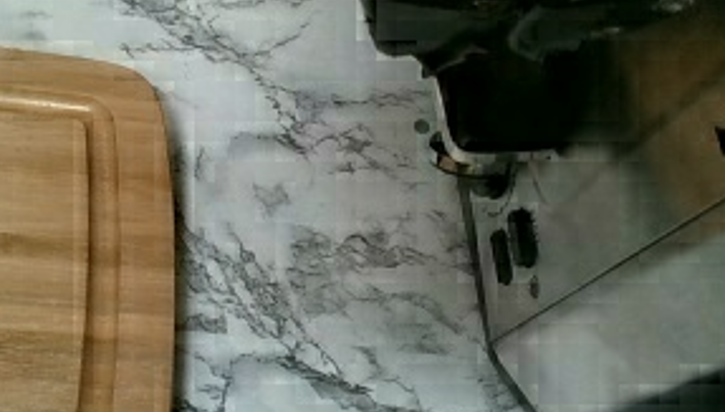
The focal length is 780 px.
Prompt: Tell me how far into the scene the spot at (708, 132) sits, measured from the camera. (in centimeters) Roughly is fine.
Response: Around 14 cm.

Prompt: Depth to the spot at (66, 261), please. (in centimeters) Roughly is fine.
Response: Around 23 cm.

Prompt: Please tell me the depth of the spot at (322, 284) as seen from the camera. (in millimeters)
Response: I'd say 264 mm.

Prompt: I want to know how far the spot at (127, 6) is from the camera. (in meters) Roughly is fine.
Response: 0.29 m.

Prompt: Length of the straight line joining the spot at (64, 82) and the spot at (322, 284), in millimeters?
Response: roughly 109 mm

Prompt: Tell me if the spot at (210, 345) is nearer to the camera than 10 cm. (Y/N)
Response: N

